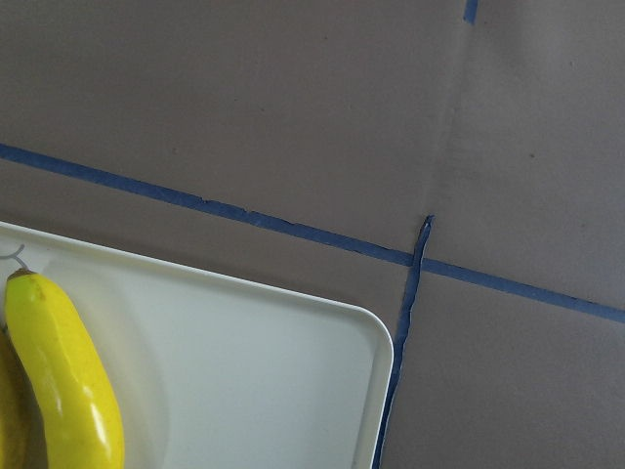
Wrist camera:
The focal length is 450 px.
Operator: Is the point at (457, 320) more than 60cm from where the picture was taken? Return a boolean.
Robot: false
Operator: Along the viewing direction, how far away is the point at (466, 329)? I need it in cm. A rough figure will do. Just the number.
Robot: 35
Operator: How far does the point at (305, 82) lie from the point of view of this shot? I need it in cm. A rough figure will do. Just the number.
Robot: 35
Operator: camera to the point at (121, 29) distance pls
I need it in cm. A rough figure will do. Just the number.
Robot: 33
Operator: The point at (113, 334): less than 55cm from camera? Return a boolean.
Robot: true
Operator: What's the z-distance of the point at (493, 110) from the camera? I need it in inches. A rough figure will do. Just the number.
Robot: 15
